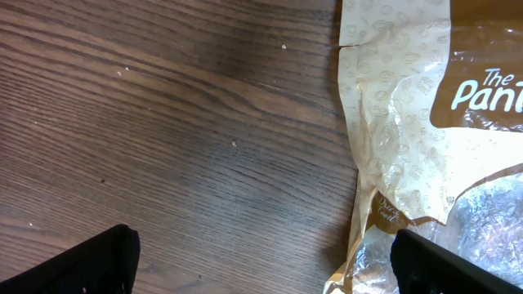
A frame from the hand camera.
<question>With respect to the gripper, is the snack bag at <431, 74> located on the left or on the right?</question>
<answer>Hmm, right.</answer>
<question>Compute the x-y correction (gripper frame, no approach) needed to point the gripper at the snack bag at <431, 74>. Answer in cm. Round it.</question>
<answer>It's 7 centimetres right and 5 centimetres up in the gripper's frame.</answer>
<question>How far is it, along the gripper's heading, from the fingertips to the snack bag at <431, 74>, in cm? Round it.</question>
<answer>That'd be 4 centimetres.</answer>
